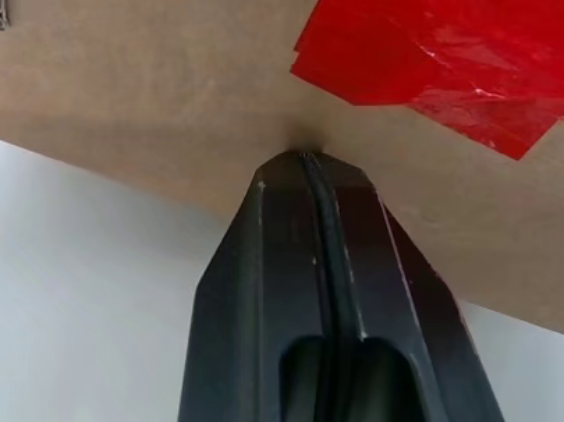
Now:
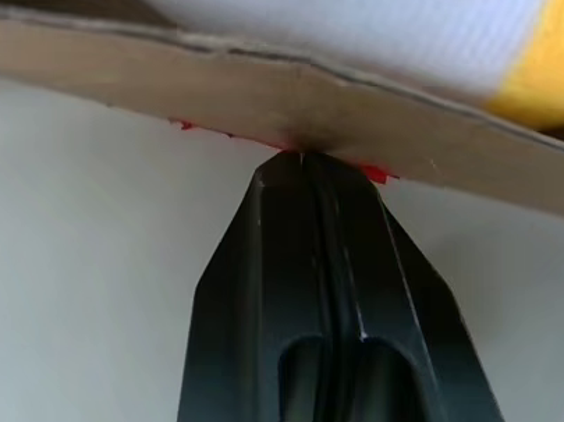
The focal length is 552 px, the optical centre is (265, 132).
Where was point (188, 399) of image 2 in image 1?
on the gripper
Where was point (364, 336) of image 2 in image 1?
on the gripper
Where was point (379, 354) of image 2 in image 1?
on the gripper
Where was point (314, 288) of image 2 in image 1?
on the gripper
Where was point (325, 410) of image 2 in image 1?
on the gripper
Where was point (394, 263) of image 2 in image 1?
on the gripper
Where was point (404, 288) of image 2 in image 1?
on the gripper
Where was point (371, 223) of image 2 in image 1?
on the gripper
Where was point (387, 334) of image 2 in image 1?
on the gripper
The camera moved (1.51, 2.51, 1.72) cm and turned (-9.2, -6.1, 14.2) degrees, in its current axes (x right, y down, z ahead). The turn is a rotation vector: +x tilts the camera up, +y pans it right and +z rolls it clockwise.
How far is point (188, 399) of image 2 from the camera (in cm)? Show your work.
Match in image 1: it moves with the camera, so can't triangulate
Depth ≈ 5.5 cm
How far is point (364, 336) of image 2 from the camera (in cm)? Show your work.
Match in image 1: it moves with the camera, so can't triangulate
Depth ≈ 5.7 cm
